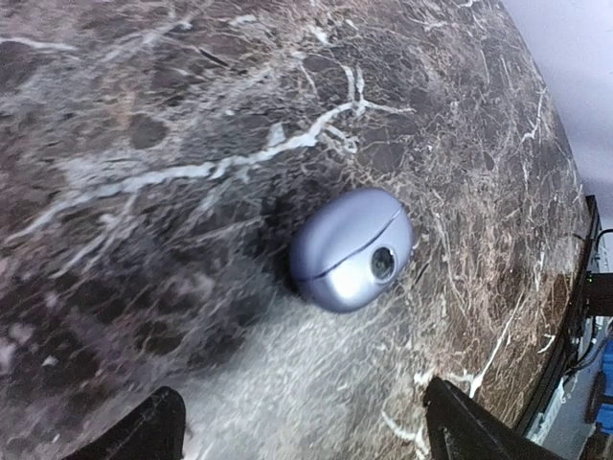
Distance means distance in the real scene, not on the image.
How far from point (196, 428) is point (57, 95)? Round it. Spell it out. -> fifteen centimetres
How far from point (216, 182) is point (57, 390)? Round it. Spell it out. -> eleven centimetres
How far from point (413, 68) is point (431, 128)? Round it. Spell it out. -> five centimetres
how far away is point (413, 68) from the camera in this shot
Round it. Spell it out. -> twenty centimetres
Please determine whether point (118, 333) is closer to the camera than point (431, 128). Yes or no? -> yes
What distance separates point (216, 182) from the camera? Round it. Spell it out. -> fourteen centimetres
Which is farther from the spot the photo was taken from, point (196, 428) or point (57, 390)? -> point (196, 428)
